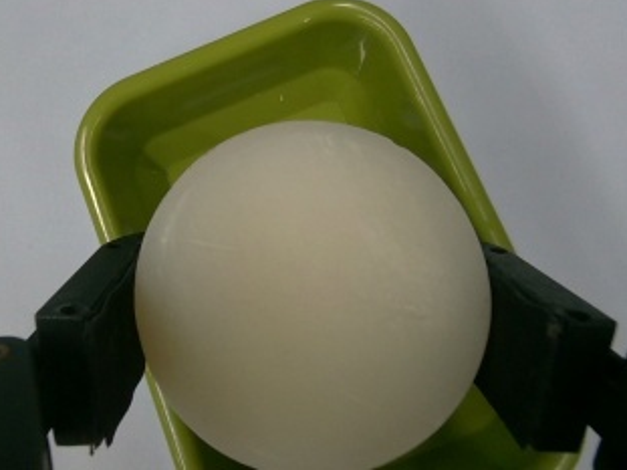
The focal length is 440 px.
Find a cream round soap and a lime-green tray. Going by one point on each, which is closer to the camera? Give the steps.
Cream round soap: at (313, 293), depth ≈ 7.2 cm
Lime-green tray: at (323, 63), depth ≈ 12.5 cm
Comparison: 7.2 < 12.5
Closer to the camera: cream round soap
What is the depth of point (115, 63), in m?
0.155
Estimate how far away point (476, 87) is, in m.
0.142
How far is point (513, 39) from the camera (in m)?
0.143
